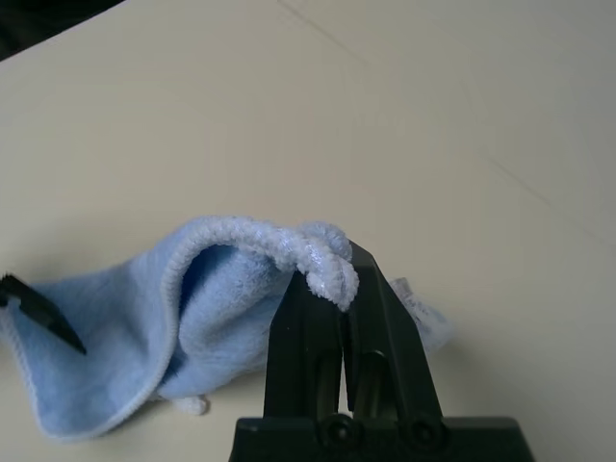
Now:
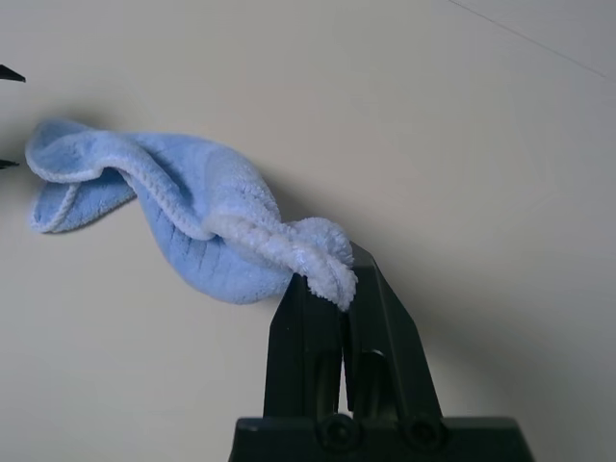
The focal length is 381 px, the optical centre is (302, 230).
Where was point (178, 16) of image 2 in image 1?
[235, 141]
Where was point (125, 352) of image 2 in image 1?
out of view
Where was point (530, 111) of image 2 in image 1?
[557, 287]
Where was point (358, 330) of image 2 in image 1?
on the gripper
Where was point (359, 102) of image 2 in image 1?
[394, 254]
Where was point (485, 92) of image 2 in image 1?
[515, 262]
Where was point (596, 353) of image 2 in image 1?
out of view
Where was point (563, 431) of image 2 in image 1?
out of view
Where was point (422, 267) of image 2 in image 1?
hidden
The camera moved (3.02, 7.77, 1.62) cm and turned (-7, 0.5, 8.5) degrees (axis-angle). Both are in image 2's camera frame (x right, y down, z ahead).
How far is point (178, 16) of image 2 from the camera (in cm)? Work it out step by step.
Match in image 1: (235, 141)
Lens distortion: small
With the camera's turn undone = (235, 141) rotated by (7, -0.5, -8.5) degrees = (213, 102)
Disparity in y = 102 - 16 = 86 px
Pixels from centre = 102 - 230 = -128 px
Depth = (focal length * move down - pixels from centre * move ahead) / disparity = (381 * 7.77 - (-128) * 1.62) / 86 = (2960.37 - (-207.36)) / 86 = 3167.73 / 86 = 36.8 cm
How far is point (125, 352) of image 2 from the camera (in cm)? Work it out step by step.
Match in image 1: out of view, so can't triangulate
Depth: about 26.3 cm
